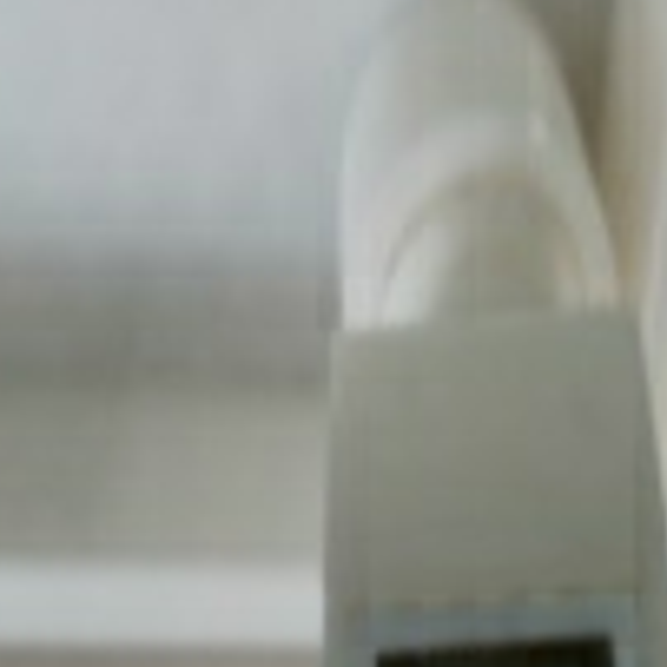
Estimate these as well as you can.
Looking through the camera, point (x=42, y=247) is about 6 inches away.
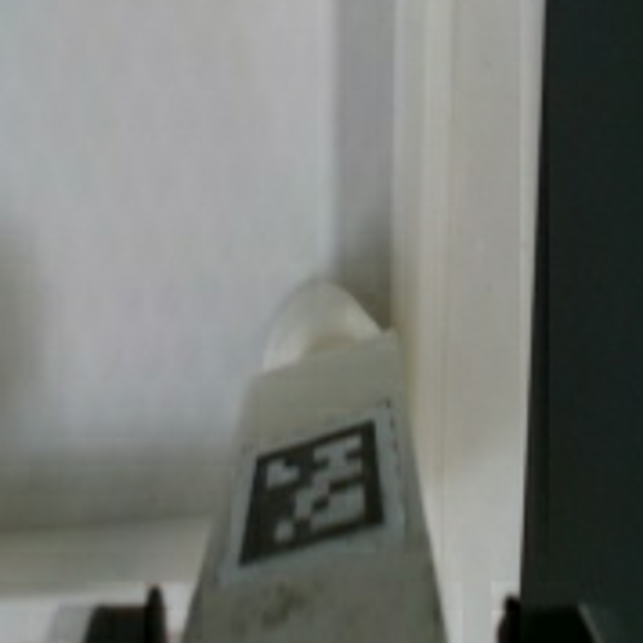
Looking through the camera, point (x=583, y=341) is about 7 inches away.
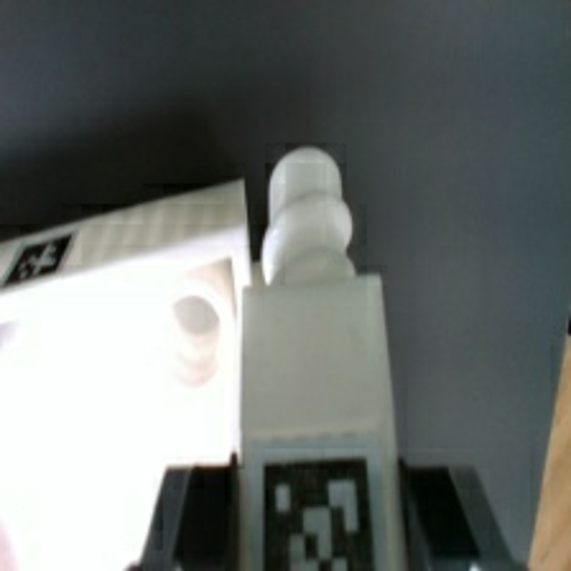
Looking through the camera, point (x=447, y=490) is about 3 inches away.
